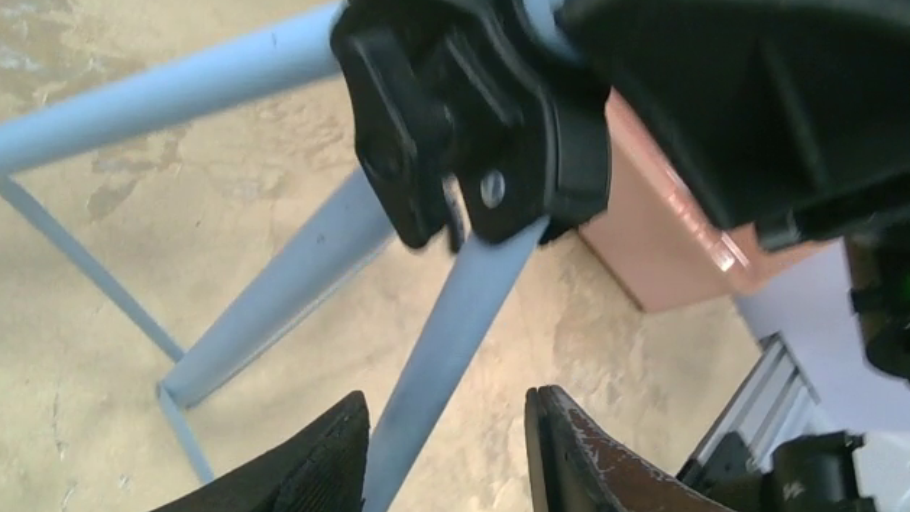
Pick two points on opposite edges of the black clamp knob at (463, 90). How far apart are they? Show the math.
True size ≈ 4.6 cm
Endpoints: (350, 97), (603, 83)
Size in pixels = √((603 − 350)² + (97 − 83)²) = 253 px
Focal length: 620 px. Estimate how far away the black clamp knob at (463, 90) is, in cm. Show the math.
Distance = focal length × true size ÷ size in pixels = 620 × 4.6 ÷ 253 = 11.3 cm
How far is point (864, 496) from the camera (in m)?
0.42
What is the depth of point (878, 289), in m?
0.24
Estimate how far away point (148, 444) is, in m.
0.30
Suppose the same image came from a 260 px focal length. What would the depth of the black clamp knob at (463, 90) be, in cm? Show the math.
Distance = focal length × true size ÷ size in pixels = 260 × 4.6 ÷ 253 = 4.7 cm
